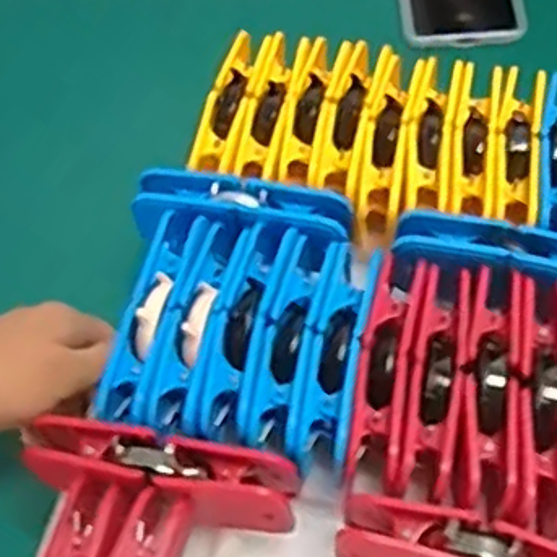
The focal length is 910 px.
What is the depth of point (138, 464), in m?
0.366
